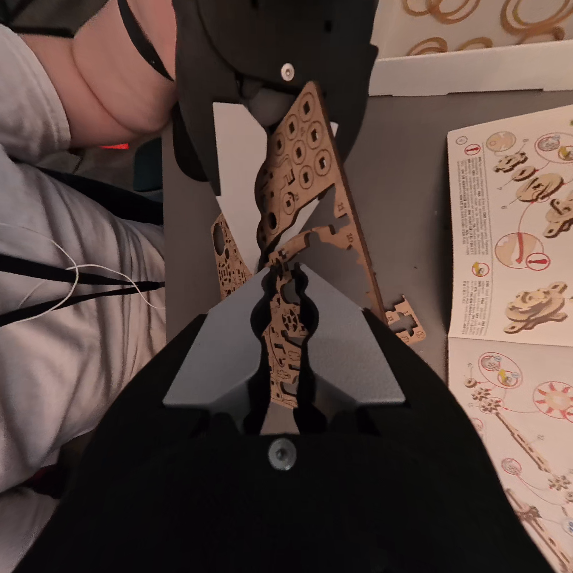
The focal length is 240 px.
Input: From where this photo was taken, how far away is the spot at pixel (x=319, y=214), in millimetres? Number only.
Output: 213
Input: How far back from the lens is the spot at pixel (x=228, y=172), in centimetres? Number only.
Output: 12.3
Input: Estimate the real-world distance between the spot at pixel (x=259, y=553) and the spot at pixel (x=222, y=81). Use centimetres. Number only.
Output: 14.7
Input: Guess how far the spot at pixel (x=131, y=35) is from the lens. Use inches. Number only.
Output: 7.3
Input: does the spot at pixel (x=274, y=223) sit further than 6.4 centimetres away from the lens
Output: Yes.
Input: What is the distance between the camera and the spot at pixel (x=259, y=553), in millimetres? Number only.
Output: 38
